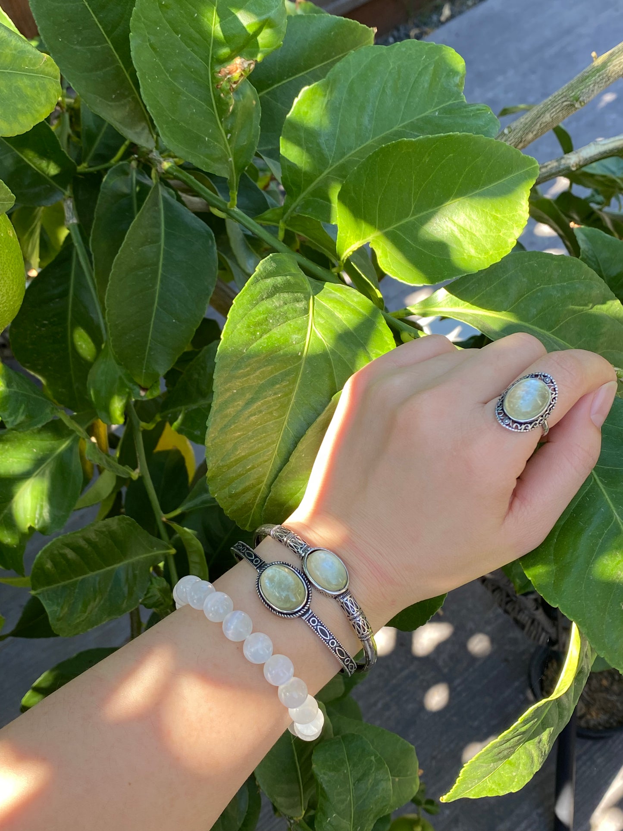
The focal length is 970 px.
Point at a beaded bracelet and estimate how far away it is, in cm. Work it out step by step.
Position in the image: (256, 652)
Endpoints: (186, 576), (320, 732)
Apparent size = sqrt((320 - 186)^2 + (732 - 576)^2) = 206 px
Actual size: about 7.3 cm
Depth = focal length * actual size / apparent size = 970 * 7.3 / 206 = 34.4 cm
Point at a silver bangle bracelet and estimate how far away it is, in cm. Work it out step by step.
Position in the image: (327, 585)
Endpoints: (271, 523), (375, 660)
Apparent size = sqrt((375 - 271)^2 + (660 - 523)^2) = 172 px
Actual size: about 6.2 cm
Depth = focal length * actual size / apparent size = 970 * 6.2 / 172 = 35.0 cm
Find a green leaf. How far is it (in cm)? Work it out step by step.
Position in the image: (281, 376)
Endpoints: (221, 503), (323, 284)
Apparent size = sqrt((323 - 221)^2 + (503 - 284)^2) = 242 px
Actual size: about 8.7 cm
Depth = focal length * actual size / apparent size = 970 * 8.7 / 242 = 34.9 cm
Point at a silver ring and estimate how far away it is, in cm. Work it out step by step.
Position in the image: (527, 403)
Endpoints: (502, 426), (553, 379)
Apparent size = sqrt((553 - 502)^2 + (426 - 379)^2) = 69 px
Actual size: about 2.4 cm
Depth = focal length * actual size / apparent size = 970 * 2.4 / 69 = 33.7 cm
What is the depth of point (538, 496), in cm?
33.7
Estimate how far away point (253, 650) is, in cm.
33.3
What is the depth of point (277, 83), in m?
0.445
